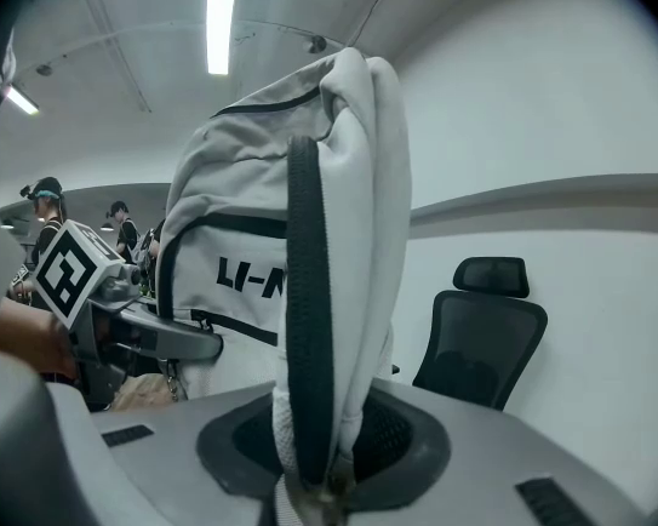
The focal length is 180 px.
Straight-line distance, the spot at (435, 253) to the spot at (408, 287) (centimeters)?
Around 29.6 centimeters.
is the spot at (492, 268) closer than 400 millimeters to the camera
Nope.
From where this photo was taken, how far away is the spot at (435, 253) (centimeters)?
Around 100.9 centimeters.
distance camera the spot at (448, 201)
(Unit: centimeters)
Around 83.0 centimeters.
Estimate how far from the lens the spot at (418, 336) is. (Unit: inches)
Around 40.9 inches.
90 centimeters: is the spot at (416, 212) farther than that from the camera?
Yep.
